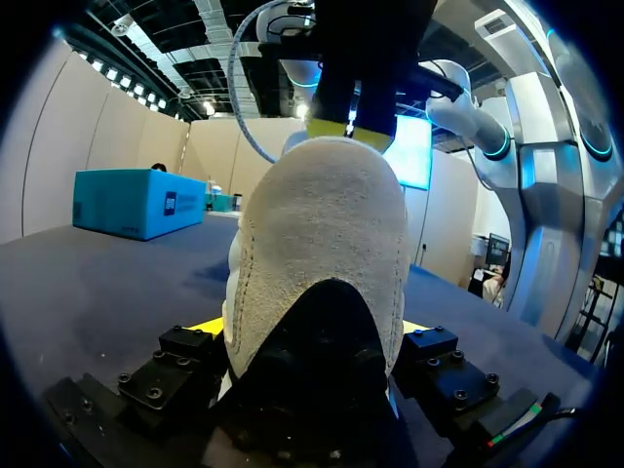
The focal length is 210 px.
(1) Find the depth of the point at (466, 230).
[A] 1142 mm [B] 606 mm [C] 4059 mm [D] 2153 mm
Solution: [D]
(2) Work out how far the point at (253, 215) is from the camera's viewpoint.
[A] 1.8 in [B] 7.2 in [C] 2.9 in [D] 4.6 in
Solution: [C]
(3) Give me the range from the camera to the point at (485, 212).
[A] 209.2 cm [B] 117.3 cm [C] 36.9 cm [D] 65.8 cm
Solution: [A]
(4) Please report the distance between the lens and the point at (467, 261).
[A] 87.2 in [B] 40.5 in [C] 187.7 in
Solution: [A]
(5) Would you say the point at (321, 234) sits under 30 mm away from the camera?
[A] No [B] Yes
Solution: [A]
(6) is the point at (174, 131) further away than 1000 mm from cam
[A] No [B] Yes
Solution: [B]
